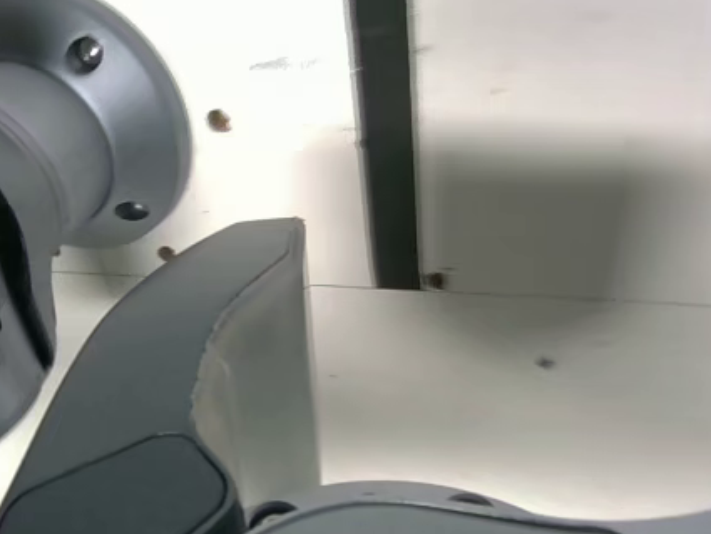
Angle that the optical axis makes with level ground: 54°
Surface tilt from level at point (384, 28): 0°
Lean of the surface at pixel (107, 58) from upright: 58°
